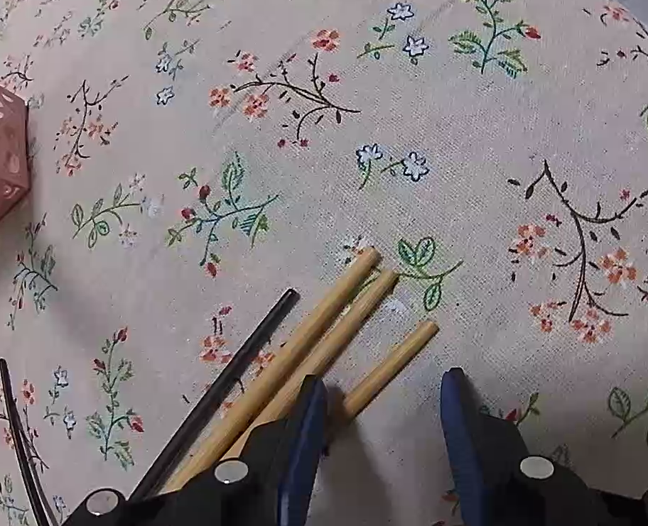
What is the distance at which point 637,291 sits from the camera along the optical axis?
0.343 ft

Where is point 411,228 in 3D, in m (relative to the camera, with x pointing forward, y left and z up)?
(0.128, -0.026, 0.010)

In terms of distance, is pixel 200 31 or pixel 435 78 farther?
pixel 200 31

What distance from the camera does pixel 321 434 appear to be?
104 mm

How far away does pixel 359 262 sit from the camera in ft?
0.422

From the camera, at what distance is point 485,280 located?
119 millimetres

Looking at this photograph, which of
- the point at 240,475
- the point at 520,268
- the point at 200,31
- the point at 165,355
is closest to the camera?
the point at 240,475

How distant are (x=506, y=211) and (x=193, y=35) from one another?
0.149 meters

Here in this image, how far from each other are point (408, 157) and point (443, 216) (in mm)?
22

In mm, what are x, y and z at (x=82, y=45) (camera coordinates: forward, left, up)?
(196, 139, 121)

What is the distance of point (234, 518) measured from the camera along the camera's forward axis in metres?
0.067

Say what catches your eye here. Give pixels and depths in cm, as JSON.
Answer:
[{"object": "black chopstick", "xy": [243, 360], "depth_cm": 13.6}, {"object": "floral tablecloth", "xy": [463, 133], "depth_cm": 12.8}]

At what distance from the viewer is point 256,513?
2.67 inches

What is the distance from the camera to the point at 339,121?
0.462 ft

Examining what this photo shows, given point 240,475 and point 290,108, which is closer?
point 240,475

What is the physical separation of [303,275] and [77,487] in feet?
0.456

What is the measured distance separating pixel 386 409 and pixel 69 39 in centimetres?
25.8

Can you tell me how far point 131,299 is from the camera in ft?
0.504
